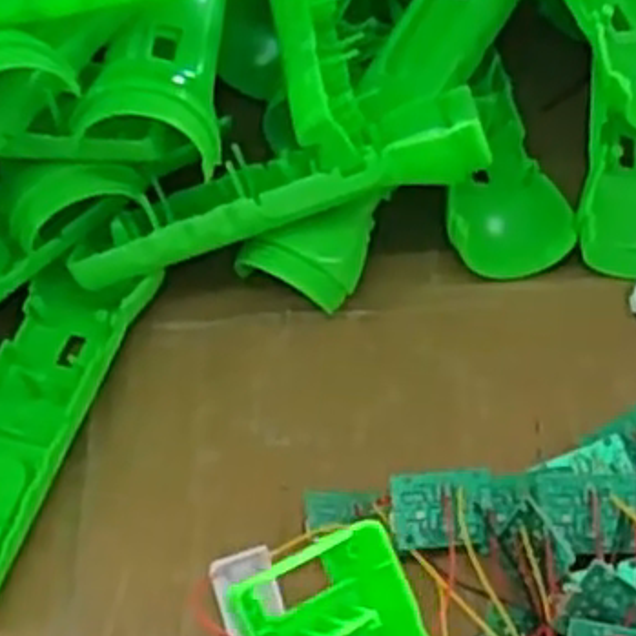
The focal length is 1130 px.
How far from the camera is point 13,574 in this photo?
402mm

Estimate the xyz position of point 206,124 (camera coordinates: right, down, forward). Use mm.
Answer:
(-39, -68, 409)

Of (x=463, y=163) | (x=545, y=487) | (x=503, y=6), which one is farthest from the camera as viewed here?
(x=503, y=6)

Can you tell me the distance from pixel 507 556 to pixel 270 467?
3.77 inches

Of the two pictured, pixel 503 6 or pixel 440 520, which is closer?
pixel 440 520

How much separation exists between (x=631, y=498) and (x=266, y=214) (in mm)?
166

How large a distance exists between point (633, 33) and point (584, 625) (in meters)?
0.236

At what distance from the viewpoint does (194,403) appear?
1.434ft

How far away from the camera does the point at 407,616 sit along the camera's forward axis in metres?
0.272

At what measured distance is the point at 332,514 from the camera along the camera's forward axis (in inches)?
15.24

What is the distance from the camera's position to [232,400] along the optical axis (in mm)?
437

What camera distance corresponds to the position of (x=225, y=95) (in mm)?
523

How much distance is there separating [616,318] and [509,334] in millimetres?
43

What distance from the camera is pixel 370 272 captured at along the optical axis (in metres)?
0.464

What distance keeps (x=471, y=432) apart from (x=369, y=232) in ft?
0.297

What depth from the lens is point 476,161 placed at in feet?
1.343

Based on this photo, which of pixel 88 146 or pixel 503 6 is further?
pixel 503 6

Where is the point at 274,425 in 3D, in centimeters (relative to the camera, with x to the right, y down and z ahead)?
(-1.6, 4.1, 42.8)

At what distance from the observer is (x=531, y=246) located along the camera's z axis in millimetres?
454

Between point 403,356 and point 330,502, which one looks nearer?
point 330,502

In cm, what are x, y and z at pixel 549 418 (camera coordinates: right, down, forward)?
(8.7, 3.8, 42.1)

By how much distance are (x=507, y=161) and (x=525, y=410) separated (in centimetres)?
11.2

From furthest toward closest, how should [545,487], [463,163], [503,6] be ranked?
[503,6] → [463,163] → [545,487]
